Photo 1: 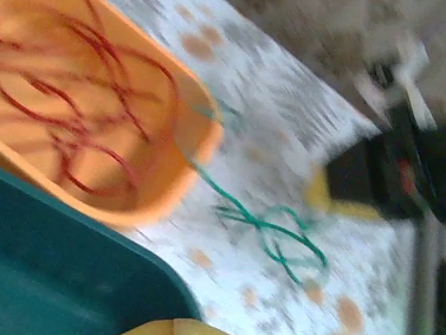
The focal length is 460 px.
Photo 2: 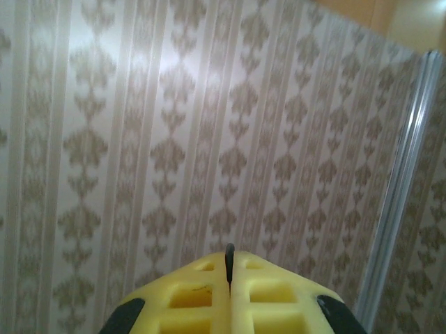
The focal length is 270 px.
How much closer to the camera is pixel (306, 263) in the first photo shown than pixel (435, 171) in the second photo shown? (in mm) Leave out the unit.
355
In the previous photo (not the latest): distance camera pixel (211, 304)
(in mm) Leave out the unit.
316
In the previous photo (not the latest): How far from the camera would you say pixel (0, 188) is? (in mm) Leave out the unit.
210
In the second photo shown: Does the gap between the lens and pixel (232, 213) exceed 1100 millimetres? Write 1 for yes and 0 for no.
0
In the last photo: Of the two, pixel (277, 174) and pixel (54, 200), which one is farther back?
pixel (277, 174)
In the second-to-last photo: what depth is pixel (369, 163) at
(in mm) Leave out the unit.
355
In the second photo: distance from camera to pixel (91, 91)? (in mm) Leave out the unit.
441
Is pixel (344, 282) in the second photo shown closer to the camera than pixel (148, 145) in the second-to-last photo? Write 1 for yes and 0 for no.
0
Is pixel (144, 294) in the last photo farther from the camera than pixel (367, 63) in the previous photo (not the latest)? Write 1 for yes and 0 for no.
0
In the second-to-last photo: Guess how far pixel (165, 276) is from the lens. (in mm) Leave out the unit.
230
